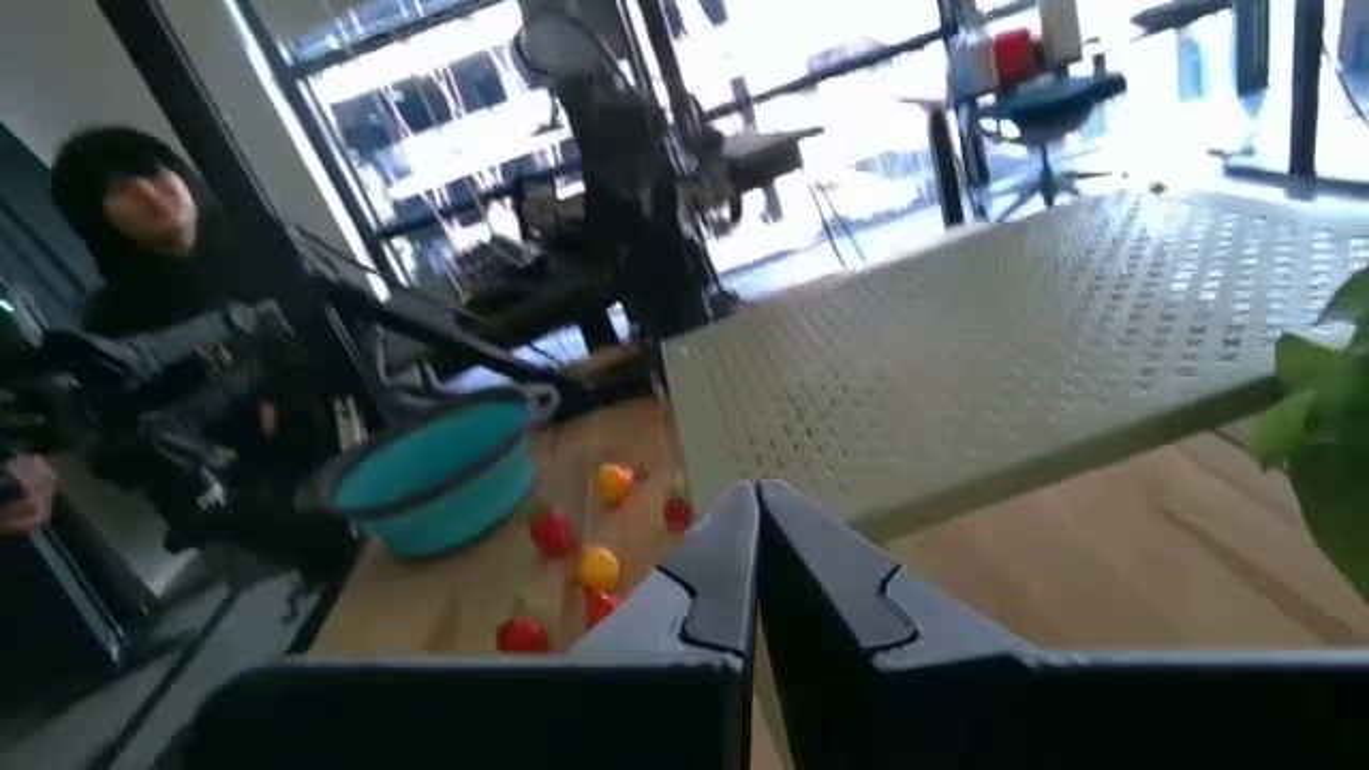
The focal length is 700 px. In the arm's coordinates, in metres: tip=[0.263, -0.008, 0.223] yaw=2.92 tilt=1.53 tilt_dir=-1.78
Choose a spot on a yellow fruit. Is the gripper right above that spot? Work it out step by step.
Yellow fruit: pixel (602, 567)
Where the gripper would land: below the picture
Error right in the picture ≈ -0.153 m
Error up in the picture ≈ 0.294 m
Picture right, in the arm's axes = (cos(yaw), sin(yaw)) = (cos(2.92), sin(2.92)) = (-0.976, 0.220)
Picture up, in the arm's axes = (-sin(yaw), cos(yaw)) = (-0.220, -0.976)
Move = error right * picture right + error up * picture up = -0.153 * (-0.976, 0.220) + 0.294 * (-0.220, -0.976) = (0.085, -0.321) m
Target = tip + move = (0.263, -0.008) + (0.085, -0.321) = (0.348, -0.329) m
Distance to move = sqrt(0.085^2 + (-0.321)^2) = 0.332 m
Lined up (within 0.02 m)? 0.332 >= 0.02, so no
